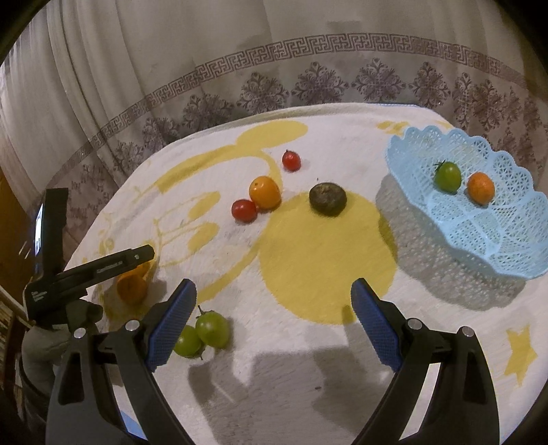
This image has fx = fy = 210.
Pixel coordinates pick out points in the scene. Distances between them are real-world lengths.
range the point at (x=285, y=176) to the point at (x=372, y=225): 14.1 cm
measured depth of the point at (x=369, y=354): 11.9 cm
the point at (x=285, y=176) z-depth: 28.6 cm
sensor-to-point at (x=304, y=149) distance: 32.1 cm
